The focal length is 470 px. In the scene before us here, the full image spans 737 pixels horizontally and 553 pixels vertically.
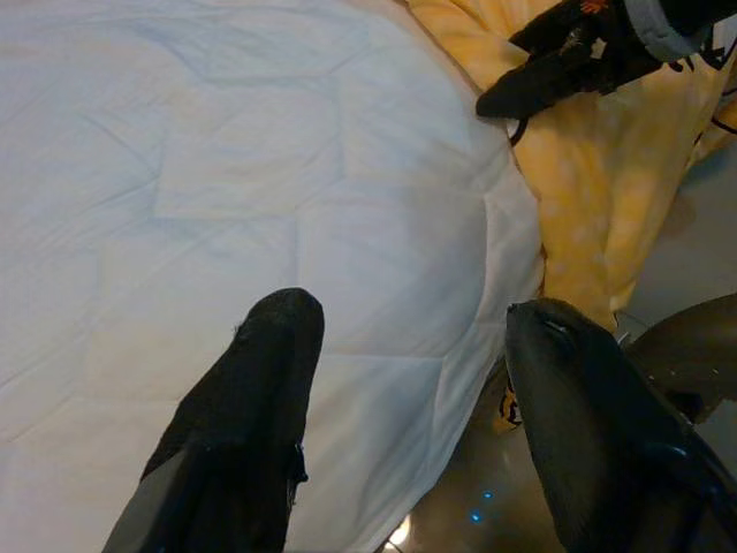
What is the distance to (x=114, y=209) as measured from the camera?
287mm

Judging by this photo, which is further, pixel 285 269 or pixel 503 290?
pixel 503 290

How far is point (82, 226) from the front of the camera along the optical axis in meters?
0.284

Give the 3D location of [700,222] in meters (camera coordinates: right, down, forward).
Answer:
(0.638, -0.111, 0.914)

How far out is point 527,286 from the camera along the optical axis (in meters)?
0.317

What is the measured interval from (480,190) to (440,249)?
0.157 ft

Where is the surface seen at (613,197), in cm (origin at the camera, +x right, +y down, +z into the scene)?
(17.3, -5.9, 33.9)

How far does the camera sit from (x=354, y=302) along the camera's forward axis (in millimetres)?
260

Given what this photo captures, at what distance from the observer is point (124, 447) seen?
230 mm

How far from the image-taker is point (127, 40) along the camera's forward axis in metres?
0.351

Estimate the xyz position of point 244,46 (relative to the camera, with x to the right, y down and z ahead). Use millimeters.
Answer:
(-92, -167, 335)

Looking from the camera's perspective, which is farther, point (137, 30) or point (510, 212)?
point (137, 30)

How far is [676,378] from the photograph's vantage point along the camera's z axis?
0.458 m

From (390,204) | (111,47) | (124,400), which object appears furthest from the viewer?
(111,47)

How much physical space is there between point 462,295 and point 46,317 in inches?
9.32

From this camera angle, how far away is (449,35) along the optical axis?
0.309m

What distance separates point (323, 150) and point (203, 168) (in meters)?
0.076

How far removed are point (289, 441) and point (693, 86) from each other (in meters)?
0.426

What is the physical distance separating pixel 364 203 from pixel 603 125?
0.566 ft

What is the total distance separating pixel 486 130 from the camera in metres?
0.295

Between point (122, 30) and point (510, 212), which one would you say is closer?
point (510, 212)

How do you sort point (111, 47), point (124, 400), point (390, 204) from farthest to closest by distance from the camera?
point (111, 47) → point (390, 204) → point (124, 400)

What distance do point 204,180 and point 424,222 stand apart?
0.138 m
